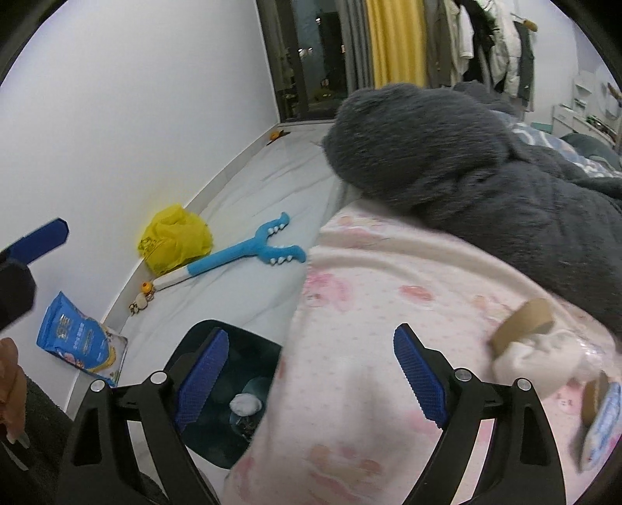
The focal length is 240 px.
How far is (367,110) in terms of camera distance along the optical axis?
0.193m

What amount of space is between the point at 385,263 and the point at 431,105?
0.161 metres

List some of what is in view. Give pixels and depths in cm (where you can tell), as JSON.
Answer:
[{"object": "soft pink printed sheet", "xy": [368, 311], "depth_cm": 18.6}, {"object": "glossy blue pouch", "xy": [77, 342]}, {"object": "brown cardboard tube", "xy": [523, 323]}, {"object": "crumpled white tissue", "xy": [532, 364]}, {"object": "blue-and-white wrapper", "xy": [603, 424]}]

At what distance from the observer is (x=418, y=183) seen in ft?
0.677

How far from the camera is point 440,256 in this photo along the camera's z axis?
0.203m

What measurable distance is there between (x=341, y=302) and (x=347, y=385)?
74 millimetres

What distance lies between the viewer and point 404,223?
234 millimetres

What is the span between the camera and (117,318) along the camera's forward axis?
0.718 meters

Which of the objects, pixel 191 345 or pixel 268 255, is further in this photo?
pixel 268 255

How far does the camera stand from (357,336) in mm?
174

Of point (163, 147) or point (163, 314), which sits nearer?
point (163, 314)

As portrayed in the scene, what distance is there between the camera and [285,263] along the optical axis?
33.63 inches

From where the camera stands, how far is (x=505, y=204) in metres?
0.175

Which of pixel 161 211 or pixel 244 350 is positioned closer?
pixel 244 350

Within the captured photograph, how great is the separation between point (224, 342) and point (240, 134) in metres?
1.712

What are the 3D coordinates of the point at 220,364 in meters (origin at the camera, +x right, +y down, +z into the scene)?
(-0.043, 0.049, 0.100)

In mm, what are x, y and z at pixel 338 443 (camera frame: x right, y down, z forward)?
(18, 116, 120)

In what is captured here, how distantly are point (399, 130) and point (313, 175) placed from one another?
3.796 feet
